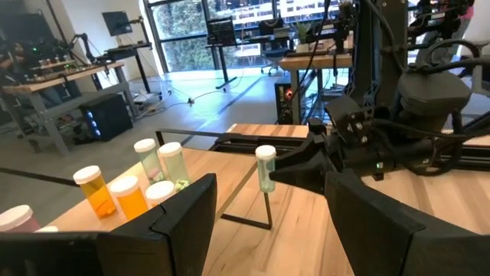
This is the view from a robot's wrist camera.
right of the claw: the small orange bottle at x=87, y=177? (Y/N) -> N
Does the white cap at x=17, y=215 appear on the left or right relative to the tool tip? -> left
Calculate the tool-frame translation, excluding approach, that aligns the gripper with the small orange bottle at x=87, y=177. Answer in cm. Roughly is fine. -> 19 centimeters left, then 8 centimeters down
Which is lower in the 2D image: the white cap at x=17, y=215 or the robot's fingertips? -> the white cap at x=17, y=215
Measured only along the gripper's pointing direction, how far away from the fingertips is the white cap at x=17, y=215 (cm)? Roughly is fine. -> about 10 centimeters
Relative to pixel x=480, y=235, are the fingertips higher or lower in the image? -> higher
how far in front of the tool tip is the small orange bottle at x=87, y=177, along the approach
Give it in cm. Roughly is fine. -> about 15 centimeters
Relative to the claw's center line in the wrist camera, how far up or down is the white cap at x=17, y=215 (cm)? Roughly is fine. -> 9 centimeters down
